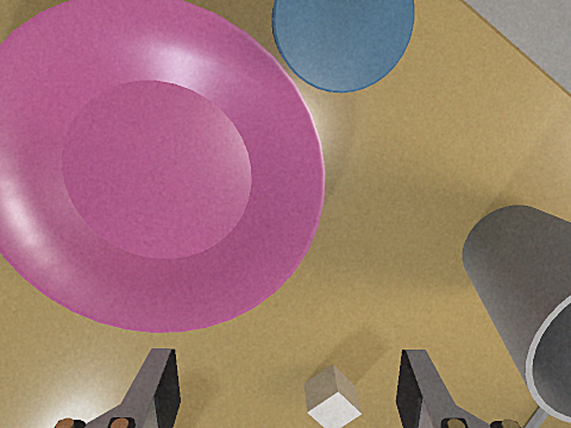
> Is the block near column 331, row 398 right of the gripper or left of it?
Going by the photo, right.
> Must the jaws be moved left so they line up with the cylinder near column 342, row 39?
nope
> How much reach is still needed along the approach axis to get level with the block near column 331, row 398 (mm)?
97 mm along the approach axis.
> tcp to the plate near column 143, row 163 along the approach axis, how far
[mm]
It's 113 mm.
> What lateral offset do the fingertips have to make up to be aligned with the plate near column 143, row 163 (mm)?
Roughly 81 mm to the left for the plate near column 143, row 163.
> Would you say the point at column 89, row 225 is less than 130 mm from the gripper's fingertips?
nope
